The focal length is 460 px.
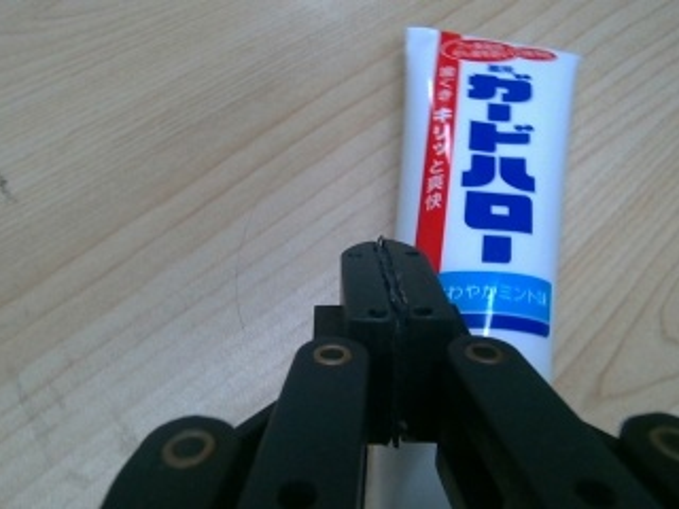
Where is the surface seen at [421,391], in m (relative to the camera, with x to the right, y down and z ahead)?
(0.014, 0.023, 0.079)

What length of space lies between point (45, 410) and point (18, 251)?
54 mm

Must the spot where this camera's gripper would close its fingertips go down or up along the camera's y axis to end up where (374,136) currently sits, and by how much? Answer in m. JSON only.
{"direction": "up", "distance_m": 0.049}

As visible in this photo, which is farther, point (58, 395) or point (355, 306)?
point (58, 395)

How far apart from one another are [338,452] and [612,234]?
134 millimetres

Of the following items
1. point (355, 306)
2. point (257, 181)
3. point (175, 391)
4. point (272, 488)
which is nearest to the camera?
point (272, 488)

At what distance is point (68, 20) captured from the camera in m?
0.18

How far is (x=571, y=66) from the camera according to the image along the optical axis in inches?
6.12

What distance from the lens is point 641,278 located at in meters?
0.14

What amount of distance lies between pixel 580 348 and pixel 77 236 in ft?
0.54

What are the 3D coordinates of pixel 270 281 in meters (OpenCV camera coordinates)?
(-0.022, 0.008, 0.145)

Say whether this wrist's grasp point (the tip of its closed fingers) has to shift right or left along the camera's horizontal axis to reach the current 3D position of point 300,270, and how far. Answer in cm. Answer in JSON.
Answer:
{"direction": "left", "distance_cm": 2.0}

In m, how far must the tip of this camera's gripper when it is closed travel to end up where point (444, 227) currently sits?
0.04

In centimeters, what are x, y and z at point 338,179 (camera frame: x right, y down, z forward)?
(0.0, -2.6, 15.7)

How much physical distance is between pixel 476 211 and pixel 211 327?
87 mm

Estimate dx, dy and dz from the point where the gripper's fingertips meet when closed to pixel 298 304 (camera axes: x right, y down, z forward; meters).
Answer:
(-0.020, 0.008, 0.029)

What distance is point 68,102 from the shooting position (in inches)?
6.68

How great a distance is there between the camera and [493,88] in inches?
5.83

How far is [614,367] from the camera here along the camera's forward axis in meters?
0.14

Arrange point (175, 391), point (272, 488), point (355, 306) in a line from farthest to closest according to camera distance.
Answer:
point (175, 391)
point (355, 306)
point (272, 488)

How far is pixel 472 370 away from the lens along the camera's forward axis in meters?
0.07

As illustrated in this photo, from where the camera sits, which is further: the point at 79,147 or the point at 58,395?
the point at 79,147

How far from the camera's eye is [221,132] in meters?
0.16

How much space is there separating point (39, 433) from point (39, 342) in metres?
0.03

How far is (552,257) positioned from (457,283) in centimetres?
3.1

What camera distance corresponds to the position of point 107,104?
0.17m

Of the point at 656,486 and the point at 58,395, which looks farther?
the point at 58,395
